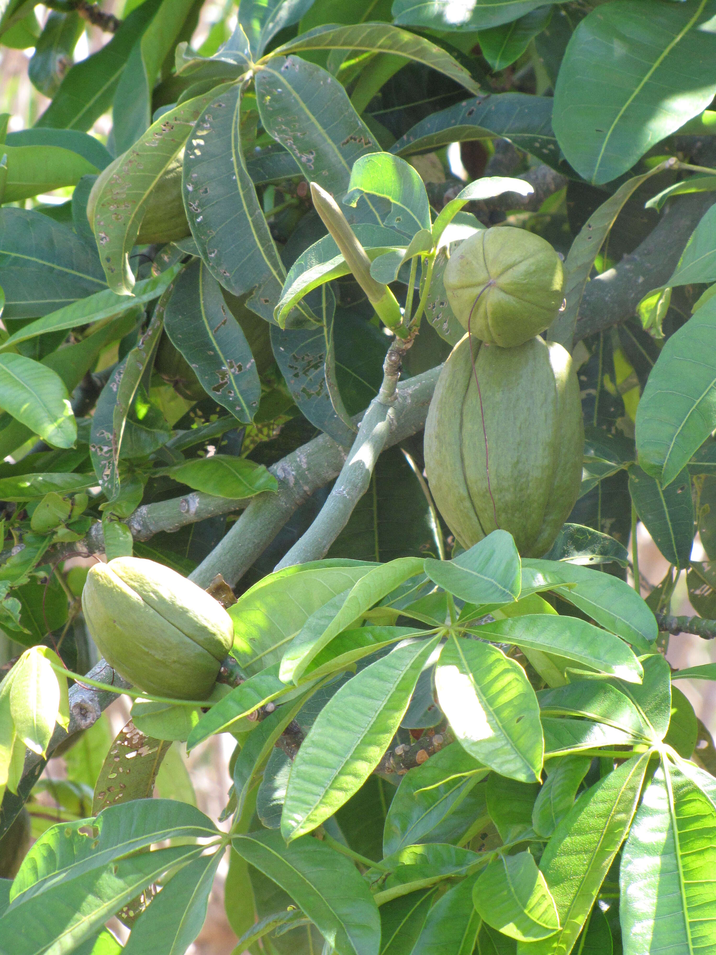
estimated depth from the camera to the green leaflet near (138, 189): 0.693 m
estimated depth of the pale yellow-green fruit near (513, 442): 0.575 m
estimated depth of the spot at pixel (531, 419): 0.577 m
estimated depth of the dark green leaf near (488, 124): 0.751 m
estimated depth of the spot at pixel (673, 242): 0.757 m
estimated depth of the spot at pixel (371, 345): 0.778 m
